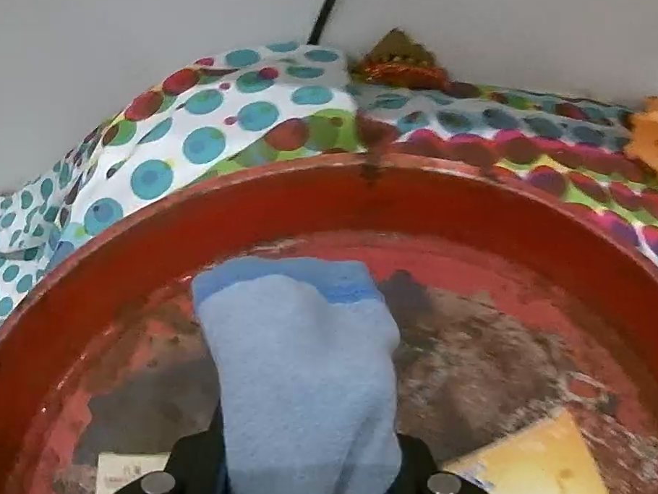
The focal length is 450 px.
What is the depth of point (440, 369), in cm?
16.9
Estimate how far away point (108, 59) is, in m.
0.335
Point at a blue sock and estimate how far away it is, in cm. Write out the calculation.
Position in the image: (301, 389)
Opposite edges: (222, 421), (396, 408)
Span in pixels = sqrt((396 - 222)**2 + (421 - 408)**2) = 174 px
Real span ~ 3.6 cm
Distance from the camera = focal length * real span / span in pixels = 450 * 3.6 / 174 = 9.3 cm
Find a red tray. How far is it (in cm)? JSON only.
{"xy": [16, 331], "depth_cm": 15.7}
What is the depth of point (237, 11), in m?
0.289
